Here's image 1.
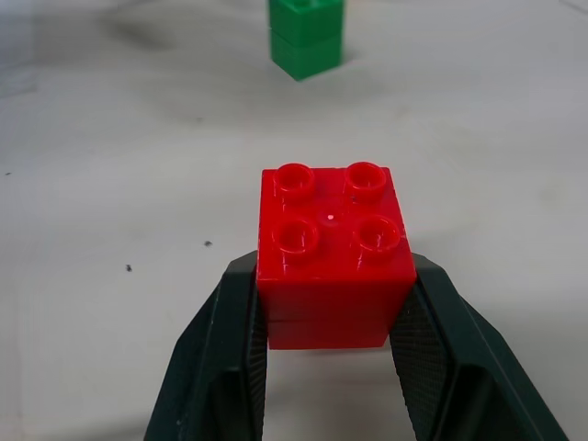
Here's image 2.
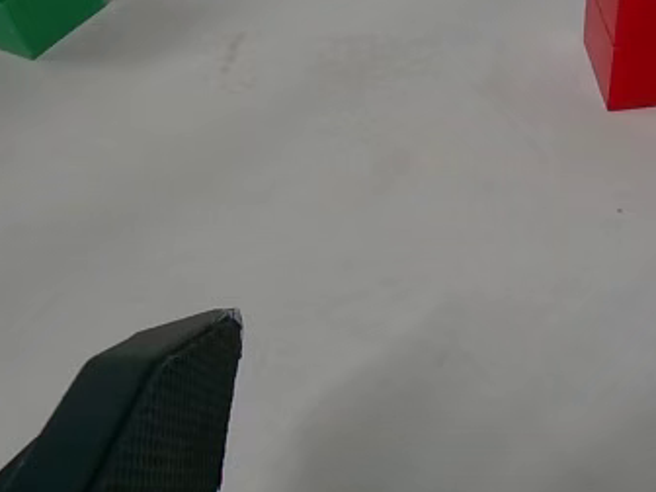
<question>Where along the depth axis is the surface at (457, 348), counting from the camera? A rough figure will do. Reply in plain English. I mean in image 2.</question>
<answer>Its depth is about 133 millimeters.</answer>
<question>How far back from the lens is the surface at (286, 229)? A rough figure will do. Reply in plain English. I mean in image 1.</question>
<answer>Around 73 millimeters.</answer>
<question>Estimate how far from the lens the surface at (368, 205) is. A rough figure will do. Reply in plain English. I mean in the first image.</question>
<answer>Close to 80 millimeters.</answer>
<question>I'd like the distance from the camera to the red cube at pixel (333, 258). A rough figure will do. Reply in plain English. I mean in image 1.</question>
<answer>72 millimeters, roughly.</answer>
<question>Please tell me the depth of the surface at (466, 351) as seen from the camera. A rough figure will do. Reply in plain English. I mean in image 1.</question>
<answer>60 millimeters.</answer>
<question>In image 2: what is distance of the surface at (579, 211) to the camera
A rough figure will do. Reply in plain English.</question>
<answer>I'd estimate 149 millimeters.</answer>
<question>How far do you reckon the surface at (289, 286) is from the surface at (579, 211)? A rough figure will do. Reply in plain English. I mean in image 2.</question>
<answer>About 58 millimeters.</answer>
